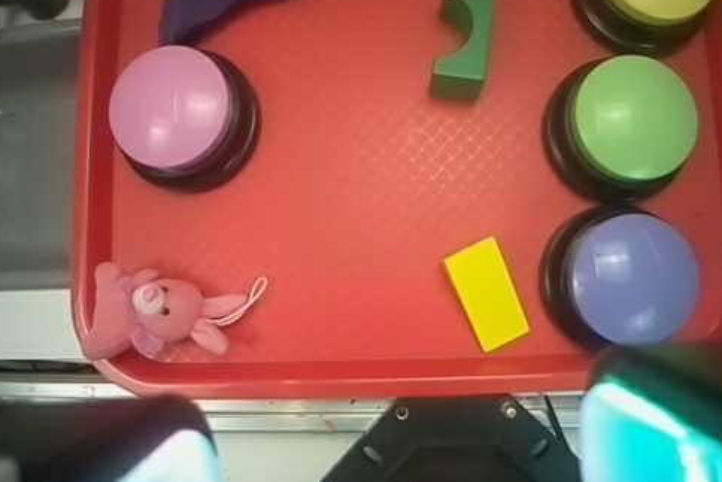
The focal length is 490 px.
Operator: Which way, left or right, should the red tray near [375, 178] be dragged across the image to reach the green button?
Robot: right
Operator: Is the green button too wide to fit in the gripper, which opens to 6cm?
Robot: Yes.
